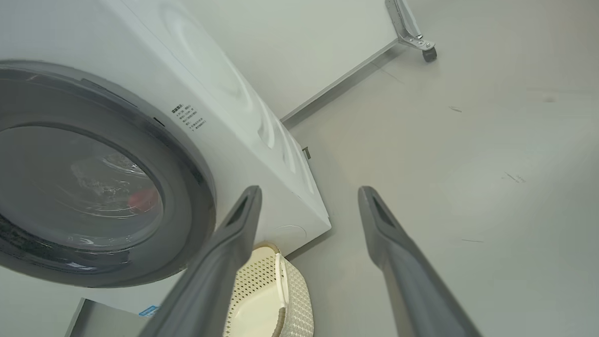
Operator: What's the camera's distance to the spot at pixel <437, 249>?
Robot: ~46.8 centimeters
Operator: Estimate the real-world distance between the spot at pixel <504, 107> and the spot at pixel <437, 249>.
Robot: ~40.3 centimeters
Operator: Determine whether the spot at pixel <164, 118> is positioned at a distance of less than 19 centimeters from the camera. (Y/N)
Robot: N
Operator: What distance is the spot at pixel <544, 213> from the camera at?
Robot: ~40.9 centimeters
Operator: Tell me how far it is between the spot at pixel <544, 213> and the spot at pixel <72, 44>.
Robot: ~74.1 centimeters
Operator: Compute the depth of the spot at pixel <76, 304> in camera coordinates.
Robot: ~107.7 centimeters
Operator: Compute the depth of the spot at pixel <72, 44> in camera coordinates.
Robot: ~28.8 centimeters
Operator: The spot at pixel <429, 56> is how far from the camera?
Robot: ~85.4 centimeters
